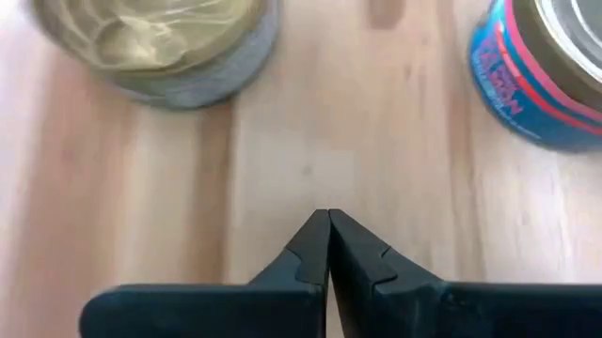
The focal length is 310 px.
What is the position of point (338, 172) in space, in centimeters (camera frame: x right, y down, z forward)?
(1.4, 0.0, 12.4)

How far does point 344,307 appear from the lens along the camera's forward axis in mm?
81

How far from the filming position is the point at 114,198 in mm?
124

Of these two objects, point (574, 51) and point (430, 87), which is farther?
point (430, 87)

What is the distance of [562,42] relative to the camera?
3.41 inches

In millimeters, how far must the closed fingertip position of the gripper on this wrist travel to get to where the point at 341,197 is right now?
16

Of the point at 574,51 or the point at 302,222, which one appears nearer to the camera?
the point at 574,51

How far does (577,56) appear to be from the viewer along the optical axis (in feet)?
0.280

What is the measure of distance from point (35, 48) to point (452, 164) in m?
0.191

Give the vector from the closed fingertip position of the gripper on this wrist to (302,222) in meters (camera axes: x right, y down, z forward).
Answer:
(-0.010, 0.001, 0.011)

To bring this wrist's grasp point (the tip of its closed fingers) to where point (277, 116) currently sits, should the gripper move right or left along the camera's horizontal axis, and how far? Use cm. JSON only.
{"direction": "left", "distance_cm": 2.1}

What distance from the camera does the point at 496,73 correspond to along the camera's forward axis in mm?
110

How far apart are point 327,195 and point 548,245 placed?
8.8 cm

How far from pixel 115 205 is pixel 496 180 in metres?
0.155

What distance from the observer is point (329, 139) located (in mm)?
126

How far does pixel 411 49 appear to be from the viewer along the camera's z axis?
0.133 m

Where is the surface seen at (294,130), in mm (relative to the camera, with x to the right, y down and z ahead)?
(-3, -17, 127)

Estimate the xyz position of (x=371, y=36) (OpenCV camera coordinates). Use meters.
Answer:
(0.030, -0.060, 0.135)

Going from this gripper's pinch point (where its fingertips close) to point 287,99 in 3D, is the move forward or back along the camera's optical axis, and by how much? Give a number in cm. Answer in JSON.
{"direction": "forward", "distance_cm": 2.0}

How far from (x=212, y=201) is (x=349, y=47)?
0.088 metres

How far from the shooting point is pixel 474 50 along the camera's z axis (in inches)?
4.83

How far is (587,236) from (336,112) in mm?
109

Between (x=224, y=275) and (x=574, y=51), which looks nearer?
(x=574, y=51)

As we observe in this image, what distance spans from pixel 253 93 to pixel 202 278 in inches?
3.07

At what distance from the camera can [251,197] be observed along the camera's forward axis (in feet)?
0.402
